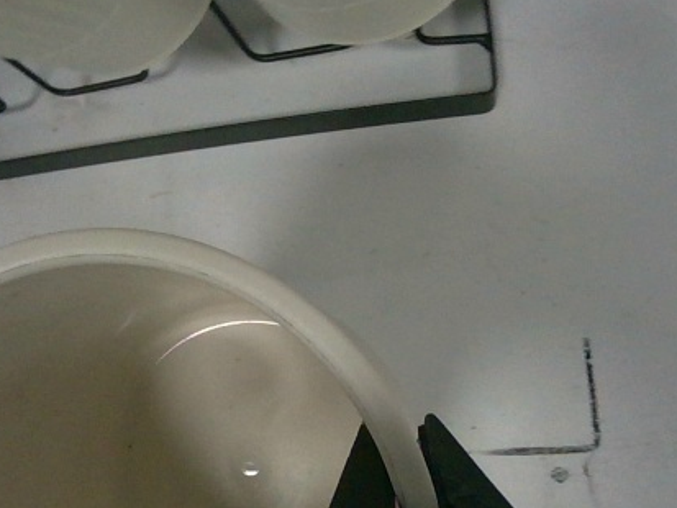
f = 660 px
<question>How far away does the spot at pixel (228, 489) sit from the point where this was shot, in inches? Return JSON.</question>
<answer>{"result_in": 5.9}</answer>
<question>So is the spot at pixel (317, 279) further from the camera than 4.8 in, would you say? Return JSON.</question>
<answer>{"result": true}</answer>
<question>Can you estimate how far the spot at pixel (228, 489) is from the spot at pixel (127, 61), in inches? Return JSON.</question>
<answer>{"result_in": 4.7}</answer>
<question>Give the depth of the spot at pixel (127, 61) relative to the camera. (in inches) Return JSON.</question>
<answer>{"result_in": 7.2}</answer>
